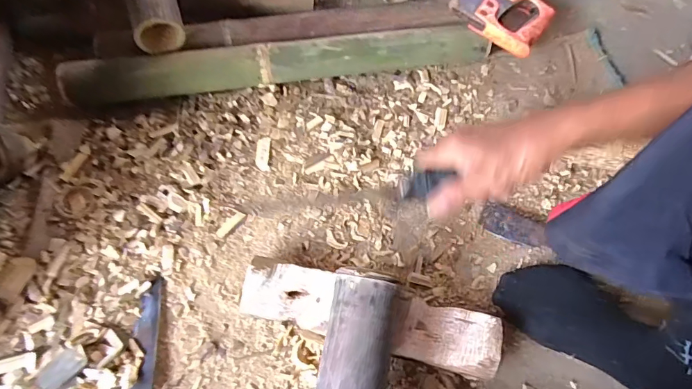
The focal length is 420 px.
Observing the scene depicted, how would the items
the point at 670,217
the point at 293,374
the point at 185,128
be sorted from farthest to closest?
1. the point at 185,128
2. the point at 293,374
3. the point at 670,217

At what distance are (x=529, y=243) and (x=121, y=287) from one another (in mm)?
538

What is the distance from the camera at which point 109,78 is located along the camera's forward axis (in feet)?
2.007

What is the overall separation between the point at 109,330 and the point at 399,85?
0.534 m

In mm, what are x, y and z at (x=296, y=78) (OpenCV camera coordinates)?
(-78, -184, 669)

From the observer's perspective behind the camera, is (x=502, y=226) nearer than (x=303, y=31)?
Yes

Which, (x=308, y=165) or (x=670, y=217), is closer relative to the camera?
(x=670, y=217)

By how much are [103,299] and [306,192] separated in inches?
11.56

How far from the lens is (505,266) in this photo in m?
0.567

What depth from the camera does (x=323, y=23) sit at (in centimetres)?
67.9

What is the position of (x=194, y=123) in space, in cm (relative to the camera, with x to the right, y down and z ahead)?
(-23.1, -10.8, 65.0)

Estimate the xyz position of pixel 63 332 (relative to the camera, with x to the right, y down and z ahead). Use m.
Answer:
(-0.344, 0.168, 0.518)

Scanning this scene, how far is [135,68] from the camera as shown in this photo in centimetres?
60.9

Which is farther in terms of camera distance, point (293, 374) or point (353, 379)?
point (293, 374)

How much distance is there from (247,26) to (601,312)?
0.626 meters

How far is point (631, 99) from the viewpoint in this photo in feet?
1.118

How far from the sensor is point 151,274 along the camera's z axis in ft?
1.805

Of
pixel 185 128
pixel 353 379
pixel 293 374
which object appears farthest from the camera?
pixel 185 128

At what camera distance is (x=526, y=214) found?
0.601 meters

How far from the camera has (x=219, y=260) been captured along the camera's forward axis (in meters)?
0.565

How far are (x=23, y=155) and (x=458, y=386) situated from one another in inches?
25.94

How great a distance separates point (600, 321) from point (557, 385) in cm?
9.4

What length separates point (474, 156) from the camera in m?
0.386
